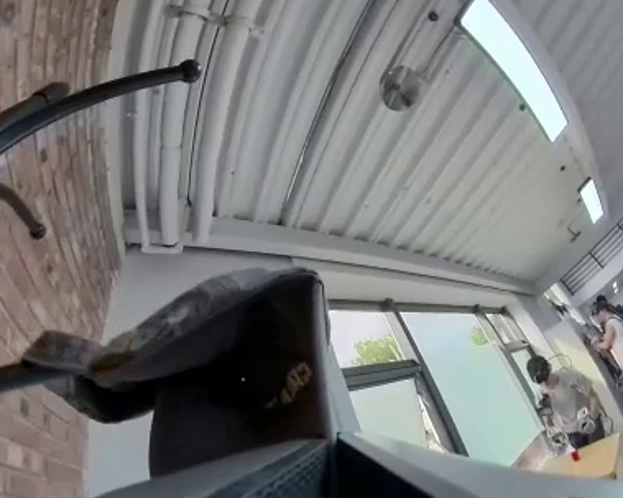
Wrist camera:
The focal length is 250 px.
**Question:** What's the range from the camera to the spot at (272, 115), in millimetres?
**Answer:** Its depth is about 1345 mm.

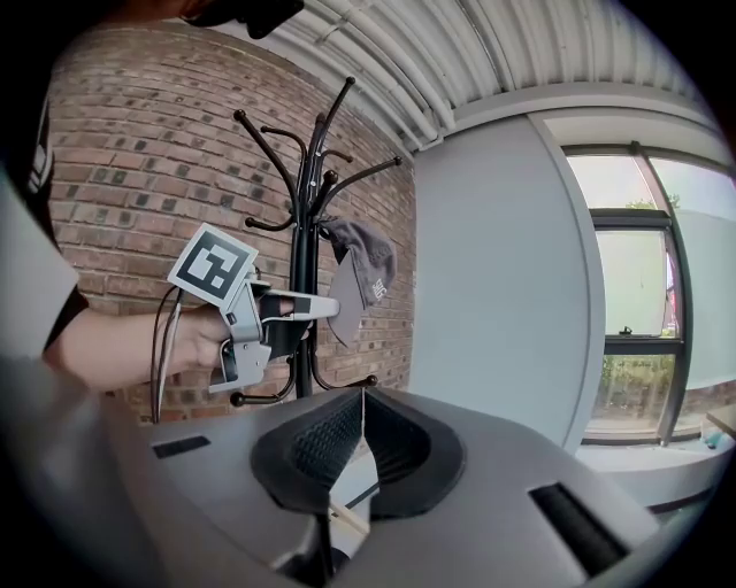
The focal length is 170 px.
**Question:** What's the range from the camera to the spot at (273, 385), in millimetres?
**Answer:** Its depth is about 516 mm.

